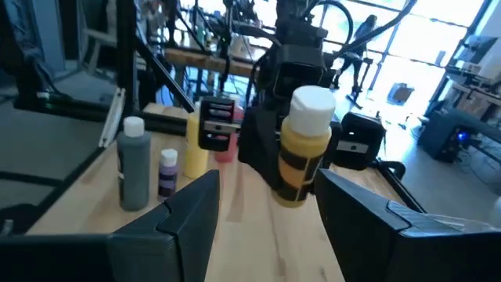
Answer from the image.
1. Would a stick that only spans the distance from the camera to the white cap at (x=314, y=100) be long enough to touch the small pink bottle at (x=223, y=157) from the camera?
no
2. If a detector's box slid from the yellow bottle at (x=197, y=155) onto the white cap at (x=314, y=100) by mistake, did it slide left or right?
right
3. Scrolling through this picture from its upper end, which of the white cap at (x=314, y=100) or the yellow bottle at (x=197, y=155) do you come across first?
the white cap
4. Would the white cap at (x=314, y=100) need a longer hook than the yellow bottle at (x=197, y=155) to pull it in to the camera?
no
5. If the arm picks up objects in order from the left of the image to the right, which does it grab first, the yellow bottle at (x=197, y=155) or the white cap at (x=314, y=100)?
the yellow bottle
